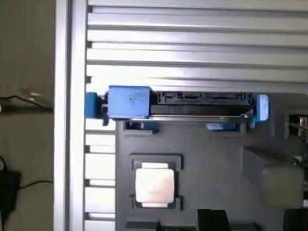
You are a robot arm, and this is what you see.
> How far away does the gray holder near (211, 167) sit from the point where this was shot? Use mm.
Its depth is about 339 mm.
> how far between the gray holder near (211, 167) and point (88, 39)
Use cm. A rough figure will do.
They're about 20 cm apart.
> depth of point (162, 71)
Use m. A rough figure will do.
The depth is 0.36 m.
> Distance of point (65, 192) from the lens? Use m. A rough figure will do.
Somewhere near 0.37 m.
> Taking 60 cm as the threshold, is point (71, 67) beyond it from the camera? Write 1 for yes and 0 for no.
0
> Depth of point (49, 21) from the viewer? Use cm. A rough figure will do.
I'd say 126 cm.
